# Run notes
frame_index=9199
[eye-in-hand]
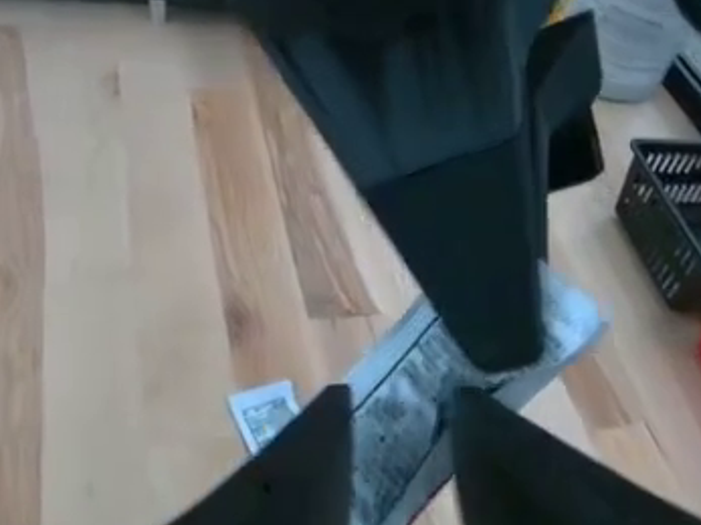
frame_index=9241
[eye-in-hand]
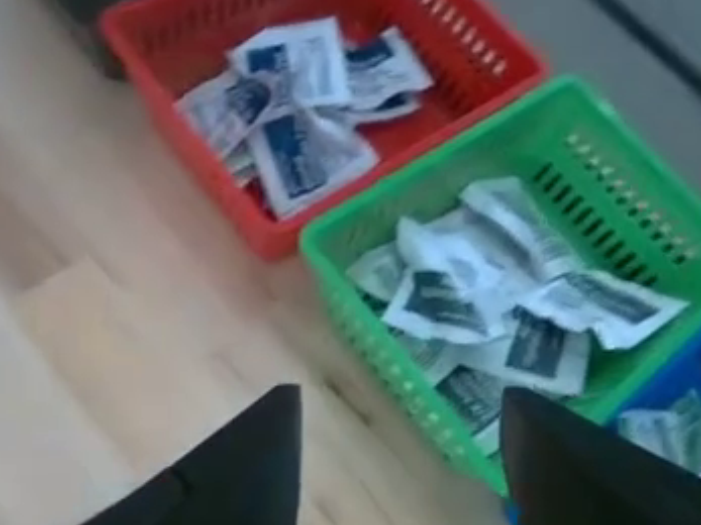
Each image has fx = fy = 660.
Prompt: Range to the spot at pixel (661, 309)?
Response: 26.3 cm

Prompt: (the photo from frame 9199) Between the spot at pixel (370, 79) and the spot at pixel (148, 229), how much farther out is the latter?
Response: 24.9 cm

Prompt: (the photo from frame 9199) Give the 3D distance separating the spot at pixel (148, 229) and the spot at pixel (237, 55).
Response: 17.7 cm

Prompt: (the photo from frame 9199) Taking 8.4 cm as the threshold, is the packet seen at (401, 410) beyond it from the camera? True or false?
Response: true

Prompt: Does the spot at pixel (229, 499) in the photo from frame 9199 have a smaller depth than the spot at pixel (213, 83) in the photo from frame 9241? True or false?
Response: true

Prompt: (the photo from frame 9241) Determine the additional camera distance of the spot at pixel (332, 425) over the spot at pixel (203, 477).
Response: 18.5 cm

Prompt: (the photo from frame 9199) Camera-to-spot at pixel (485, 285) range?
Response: 10.5 cm

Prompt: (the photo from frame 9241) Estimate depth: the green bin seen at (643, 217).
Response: 28.9 cm

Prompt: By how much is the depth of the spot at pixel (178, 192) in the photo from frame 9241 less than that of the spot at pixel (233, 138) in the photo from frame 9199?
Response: 13.7 cm

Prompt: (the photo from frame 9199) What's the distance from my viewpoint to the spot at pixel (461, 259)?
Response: 10.6 cm

